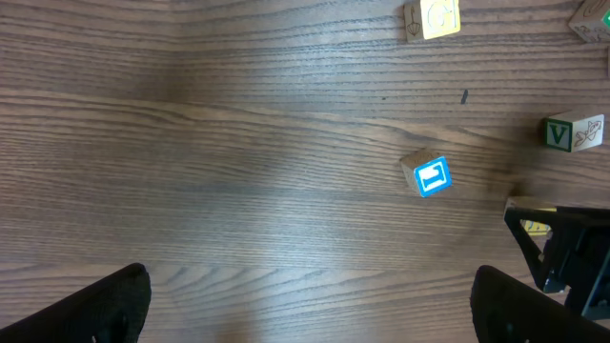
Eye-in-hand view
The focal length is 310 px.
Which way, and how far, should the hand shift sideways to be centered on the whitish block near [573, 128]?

right 24cm

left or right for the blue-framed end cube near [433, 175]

right

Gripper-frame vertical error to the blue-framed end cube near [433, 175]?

down 5cm

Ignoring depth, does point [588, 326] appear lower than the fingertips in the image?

yes

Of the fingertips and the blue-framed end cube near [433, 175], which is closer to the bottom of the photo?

the fingertips

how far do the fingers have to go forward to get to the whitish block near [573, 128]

19cm

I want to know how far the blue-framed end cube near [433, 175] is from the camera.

28cm

